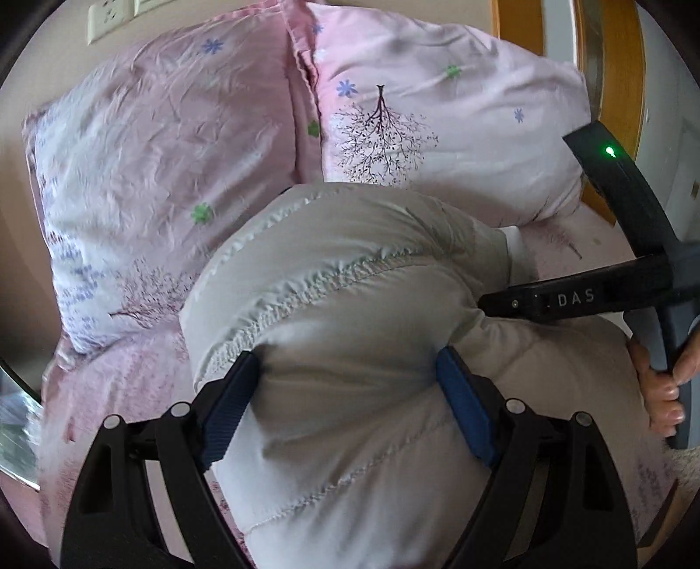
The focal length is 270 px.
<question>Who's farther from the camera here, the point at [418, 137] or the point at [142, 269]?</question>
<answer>The point at [418, 137]</answer>
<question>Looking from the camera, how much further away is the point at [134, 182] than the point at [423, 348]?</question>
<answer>94 mm</answer>
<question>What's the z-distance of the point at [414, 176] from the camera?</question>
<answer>284 mm</answer>
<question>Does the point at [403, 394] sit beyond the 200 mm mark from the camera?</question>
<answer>Nope</answer>
